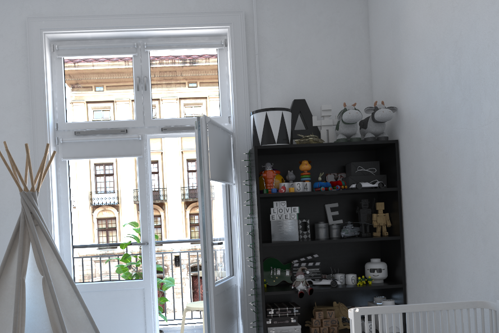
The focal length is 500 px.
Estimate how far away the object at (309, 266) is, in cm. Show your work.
Edge pixels: (291, 267), (320, 267)
Actual size ≈ 19.6 cm
Apparent size = 320 - 291 = 29 px
Depth = focal length * actual size / apparent size = 500 * 19.6 / 29 = 337.9 cm
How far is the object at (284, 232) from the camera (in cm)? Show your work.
Edge pixels: (271, 230), (298, 230)
Actual size ≈ 17.6 cm
Apparent size = 298 - 271 = 27 px
Depth = focal length * actual size / apparent size = 500 * 17.6 / 27 = 325.9 cm
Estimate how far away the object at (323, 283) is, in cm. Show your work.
Edge pixels: (306, 281), (337, 283)
Actual size ≈ 20.1 cm
Apparent size = sqrt((337 - 306)^2 + (283 - 281)^2) = 31 px
Depth = focal length * actual size / apparent size = 500 * 20.1 / 31 = 324.2 cm
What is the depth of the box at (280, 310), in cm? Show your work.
Edge pixels: (266, 310), (300, 309)
Actual size ≈ 22.3 cm
Apparent size = sqrt((300 - 266)^2 + (310 - 309)^2) = 34 px
Depth = focal length * actual size / apparent size = 500 * 22.3 / 34 = 327.9 cm
